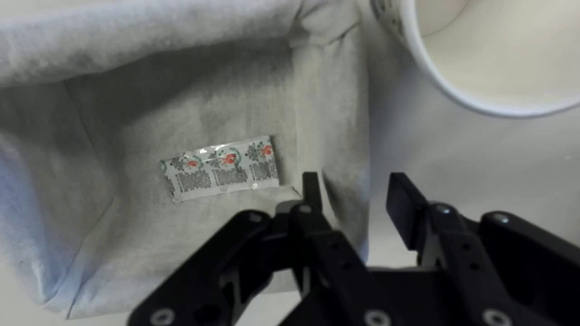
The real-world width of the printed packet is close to 3.4 cm.
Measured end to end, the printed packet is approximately 7.3 cm.
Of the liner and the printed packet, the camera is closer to the liner.
